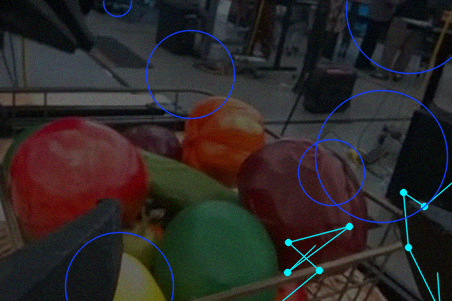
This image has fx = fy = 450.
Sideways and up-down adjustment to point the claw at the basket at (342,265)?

right: 1.8 inches, then down: 3.2 inches

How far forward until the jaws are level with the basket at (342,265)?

3.6 inches

